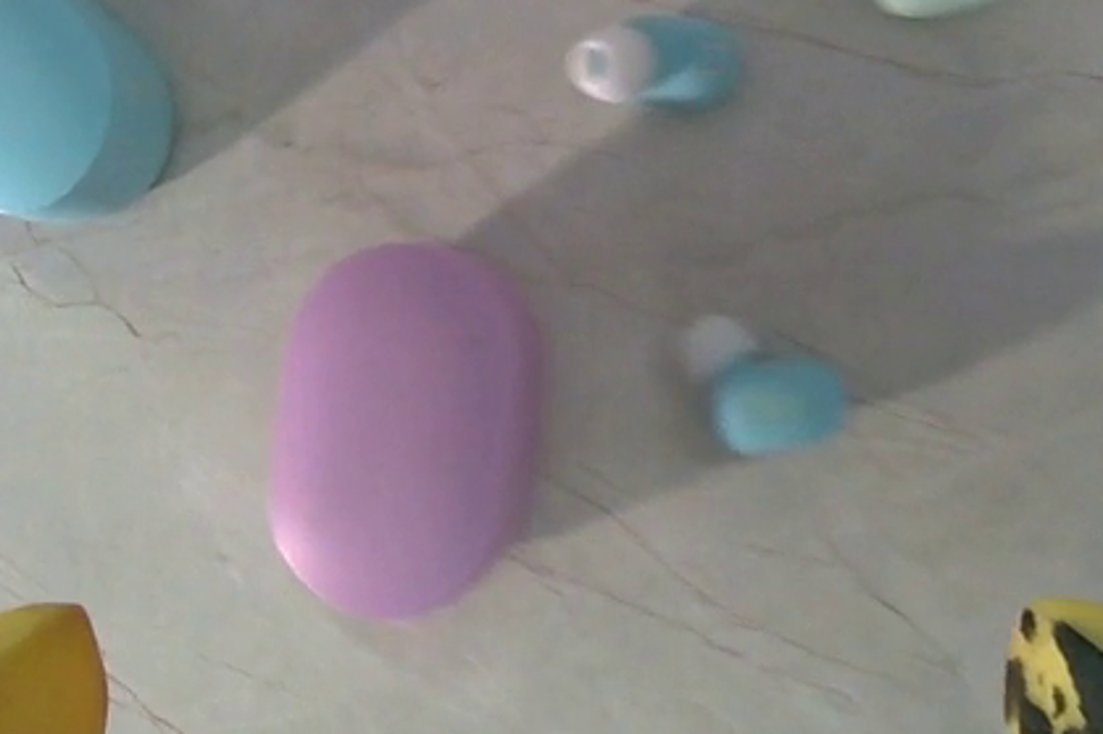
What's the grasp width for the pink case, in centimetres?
Maybe 4.3 cm.
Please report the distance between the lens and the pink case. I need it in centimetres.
Close to 16.3 cm.
